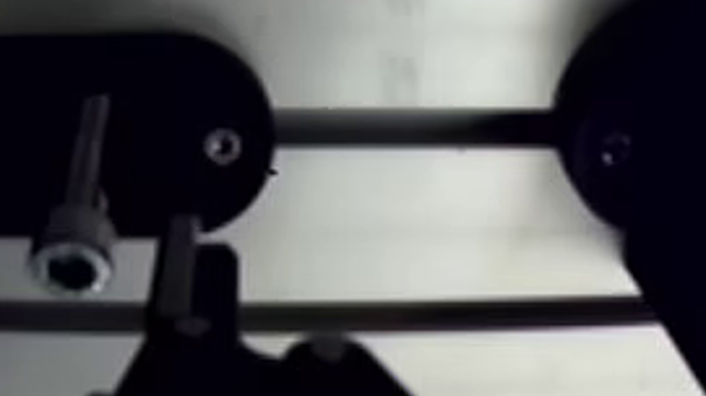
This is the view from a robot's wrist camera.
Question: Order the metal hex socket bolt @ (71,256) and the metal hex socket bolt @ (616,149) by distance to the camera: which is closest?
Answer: the metal hex socket bolt @ (71,256)

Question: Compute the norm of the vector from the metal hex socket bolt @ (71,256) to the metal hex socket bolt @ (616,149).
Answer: 12.1 cm

